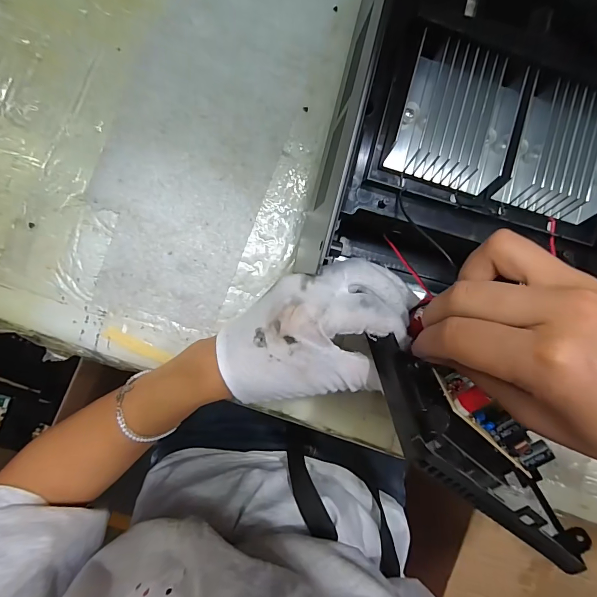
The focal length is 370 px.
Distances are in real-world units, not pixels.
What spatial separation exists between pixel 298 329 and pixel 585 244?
194 millimetres

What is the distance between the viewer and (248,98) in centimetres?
30.4

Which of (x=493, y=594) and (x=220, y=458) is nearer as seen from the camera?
(x=220, y=458)

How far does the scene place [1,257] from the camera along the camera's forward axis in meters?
0.290

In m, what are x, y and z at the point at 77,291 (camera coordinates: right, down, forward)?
(-0.176, -0.006, 0.296)

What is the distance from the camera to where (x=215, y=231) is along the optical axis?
0.308 meters

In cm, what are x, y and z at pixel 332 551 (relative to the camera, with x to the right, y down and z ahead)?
(2.8, 20.8, 31.6)

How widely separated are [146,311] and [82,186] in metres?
0.114

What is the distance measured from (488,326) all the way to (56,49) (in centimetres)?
36.9

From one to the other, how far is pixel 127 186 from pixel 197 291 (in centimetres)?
10.2

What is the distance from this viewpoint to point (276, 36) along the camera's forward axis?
0.991ft

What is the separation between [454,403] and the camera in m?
0.210

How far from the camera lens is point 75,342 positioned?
299 mm

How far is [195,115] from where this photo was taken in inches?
11.85

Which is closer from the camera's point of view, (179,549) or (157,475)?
(179,549)

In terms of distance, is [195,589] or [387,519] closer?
[195,589]

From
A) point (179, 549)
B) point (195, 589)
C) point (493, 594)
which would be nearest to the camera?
point (195, 589)

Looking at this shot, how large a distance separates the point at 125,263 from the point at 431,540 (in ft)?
2.238

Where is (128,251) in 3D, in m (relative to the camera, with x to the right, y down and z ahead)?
(-0.138, -0.039, 0.300)

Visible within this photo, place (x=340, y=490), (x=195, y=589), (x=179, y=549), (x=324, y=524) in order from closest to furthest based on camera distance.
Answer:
(x=195, y=589) < (x=179, y=549) < (x=324, y=524) < (x=340, y=490)

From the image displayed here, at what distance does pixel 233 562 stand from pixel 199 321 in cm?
17.7

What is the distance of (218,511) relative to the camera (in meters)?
0.400

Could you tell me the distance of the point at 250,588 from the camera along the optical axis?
255 millimetres
